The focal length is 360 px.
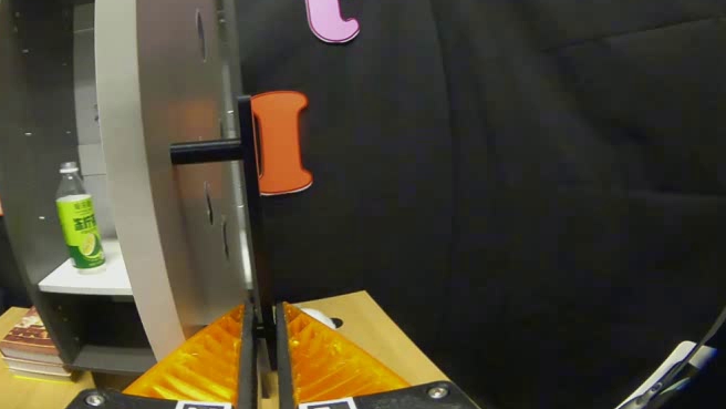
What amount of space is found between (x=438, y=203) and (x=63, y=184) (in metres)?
1.11

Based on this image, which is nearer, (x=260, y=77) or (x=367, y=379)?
(x=367, y=379)

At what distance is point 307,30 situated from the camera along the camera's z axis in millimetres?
1011

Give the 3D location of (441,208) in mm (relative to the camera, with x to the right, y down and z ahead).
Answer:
(280, 25, 1255)

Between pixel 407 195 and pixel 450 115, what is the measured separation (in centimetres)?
35.5

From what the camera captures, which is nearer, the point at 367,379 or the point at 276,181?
the point at 367,379

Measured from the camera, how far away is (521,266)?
1.04m

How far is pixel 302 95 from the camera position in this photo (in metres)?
1.05

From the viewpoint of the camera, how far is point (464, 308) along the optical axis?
1245mm

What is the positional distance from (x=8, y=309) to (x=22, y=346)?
0.51 m

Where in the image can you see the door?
(152, 70)

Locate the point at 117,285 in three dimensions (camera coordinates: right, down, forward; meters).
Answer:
(-0.331, 0.149, 0.410)

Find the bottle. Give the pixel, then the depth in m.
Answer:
(79,216), 0.396 m

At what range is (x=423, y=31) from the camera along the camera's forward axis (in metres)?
1.15

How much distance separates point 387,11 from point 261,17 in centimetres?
45.5

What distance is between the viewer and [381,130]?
1.15 metres

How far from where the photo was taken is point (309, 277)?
3.883ft

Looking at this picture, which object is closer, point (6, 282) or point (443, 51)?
point (6, 282)

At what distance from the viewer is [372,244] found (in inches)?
47.88
